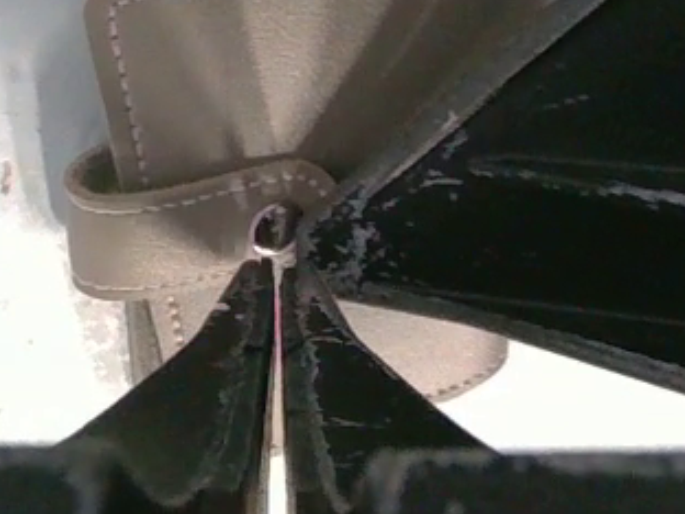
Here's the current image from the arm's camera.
> Depth to pixel (165, 266), please. Give it in mm. No need to be exact. Digits only.
151
> Which one is farther, camera-wise: pixel (69, 14) or pixel (607, 389)?
pixel (607, 389)
> Find the distance between pixel (323, 334) and the camera. Give it in mm. No need to be exact. Digits only.
112
> depth of pixel (473, 352)
Give it in mm. No need to be exact. Digits only.
197
> Say the depth of pixel (635, 444). Give it in mm. No need to be exact. Digits only.
285
> What's the camera depth reading for pixel (323, 411) in mm? No need to be exact. Digits only.
89
